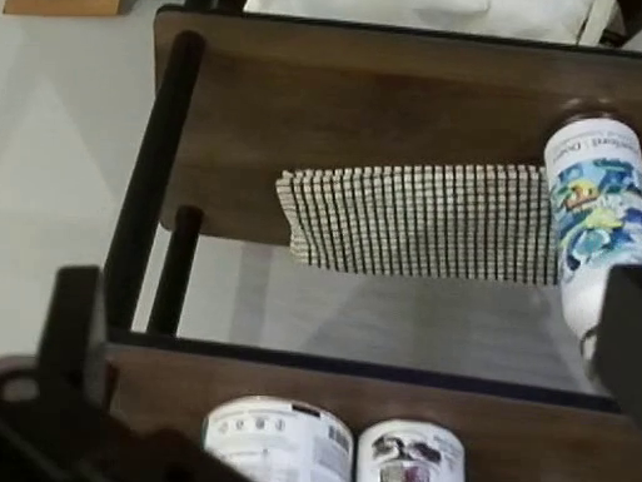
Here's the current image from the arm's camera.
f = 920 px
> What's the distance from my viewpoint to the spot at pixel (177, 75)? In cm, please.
75.0 centimetres
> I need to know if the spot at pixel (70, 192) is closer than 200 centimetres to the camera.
Yes
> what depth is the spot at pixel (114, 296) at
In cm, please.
62.2 centimetres
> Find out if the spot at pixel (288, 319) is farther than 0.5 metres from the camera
Yes
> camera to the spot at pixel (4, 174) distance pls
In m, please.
1.167 metres
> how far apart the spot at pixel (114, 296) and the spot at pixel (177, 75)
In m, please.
0.219 metres
